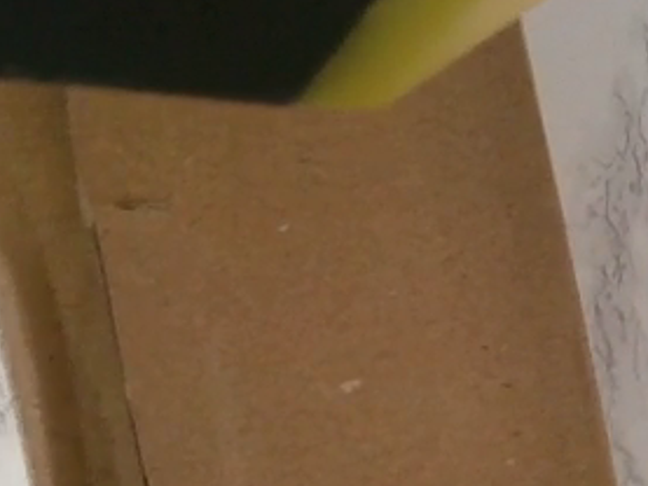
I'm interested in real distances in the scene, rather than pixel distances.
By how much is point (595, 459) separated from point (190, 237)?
0.05m

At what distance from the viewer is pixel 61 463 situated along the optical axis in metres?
0.09

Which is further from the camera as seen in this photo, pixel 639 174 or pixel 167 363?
pixel 639 174

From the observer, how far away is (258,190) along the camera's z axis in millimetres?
97

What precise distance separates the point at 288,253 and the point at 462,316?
0.78 inches

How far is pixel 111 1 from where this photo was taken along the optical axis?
1.51 inches

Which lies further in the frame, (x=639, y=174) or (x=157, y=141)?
(x=639, y=174)

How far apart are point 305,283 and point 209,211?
1.2cm

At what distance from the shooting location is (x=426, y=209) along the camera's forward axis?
100 mm

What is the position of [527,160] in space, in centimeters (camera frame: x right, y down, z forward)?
(2.3, -0.9, 10.4)

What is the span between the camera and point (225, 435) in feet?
0.30

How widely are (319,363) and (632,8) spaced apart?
249mm

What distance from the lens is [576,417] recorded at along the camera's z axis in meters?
0.10

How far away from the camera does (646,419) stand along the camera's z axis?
275 mm

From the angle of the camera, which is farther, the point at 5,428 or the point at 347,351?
the point at 5,428

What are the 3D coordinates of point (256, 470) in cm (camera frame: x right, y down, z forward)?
(-0.7, 2.3, 9.0)

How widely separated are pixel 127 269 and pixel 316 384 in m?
0.02

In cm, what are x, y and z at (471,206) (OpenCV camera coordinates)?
(1.6, -0.4, 10.1)

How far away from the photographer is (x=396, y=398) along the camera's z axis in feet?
0.31

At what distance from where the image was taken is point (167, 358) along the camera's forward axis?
91 mm

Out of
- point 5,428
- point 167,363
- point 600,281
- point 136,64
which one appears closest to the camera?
point 136,64

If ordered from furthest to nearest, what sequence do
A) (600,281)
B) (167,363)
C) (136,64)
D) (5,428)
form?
(600,281) → (5,428) → (167,363) → (136,64)
